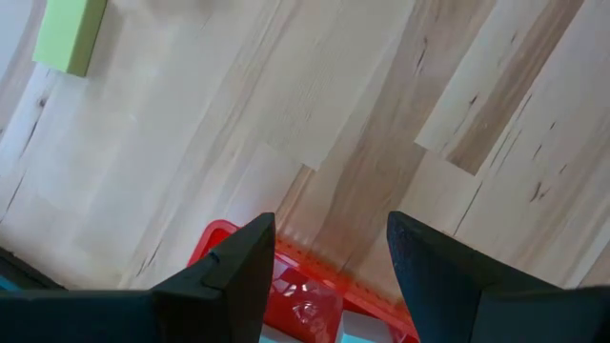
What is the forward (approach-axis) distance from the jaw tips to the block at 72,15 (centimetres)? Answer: 13.8 cm
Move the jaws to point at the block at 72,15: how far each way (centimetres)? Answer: 17.2 cm left / 8.7 cm up
